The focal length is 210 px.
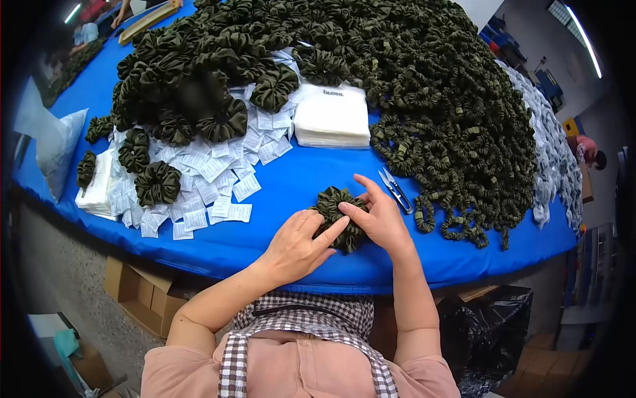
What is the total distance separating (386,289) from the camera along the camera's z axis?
1.262 feet

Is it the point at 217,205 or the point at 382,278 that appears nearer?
the point at 217,205

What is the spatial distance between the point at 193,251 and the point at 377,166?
391mm

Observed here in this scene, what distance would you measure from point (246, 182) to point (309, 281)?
21.1 cm

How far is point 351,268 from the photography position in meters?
0.355

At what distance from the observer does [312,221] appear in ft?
0.956

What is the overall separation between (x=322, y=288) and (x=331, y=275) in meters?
0.033

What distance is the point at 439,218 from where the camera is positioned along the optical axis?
37.2 cm

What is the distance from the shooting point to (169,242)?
0.308m

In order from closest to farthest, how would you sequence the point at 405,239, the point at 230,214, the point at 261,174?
the point at 405,239 < the point at 230,214 < the point at 261,174

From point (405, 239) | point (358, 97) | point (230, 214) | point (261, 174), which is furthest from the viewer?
point (358, 97)

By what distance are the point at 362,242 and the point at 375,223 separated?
7.4 centimetres

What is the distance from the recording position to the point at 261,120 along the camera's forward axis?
1.113 feet

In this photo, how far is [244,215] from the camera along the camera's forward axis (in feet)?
1.092

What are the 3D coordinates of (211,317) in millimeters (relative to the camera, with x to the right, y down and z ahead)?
(-176, 191, 255)

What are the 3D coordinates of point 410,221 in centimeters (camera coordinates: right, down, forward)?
(17.8, 4.4, 37.3)

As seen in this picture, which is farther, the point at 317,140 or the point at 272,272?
the point at 317,140

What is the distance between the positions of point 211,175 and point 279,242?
16.6cm

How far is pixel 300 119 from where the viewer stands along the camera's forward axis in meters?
0.369

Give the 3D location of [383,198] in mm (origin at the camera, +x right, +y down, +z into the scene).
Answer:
(95, -2, 297)

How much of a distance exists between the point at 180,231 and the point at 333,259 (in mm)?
286

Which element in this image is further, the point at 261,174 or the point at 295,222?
the point at 261,174

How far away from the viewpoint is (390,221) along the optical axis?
0.280 meters
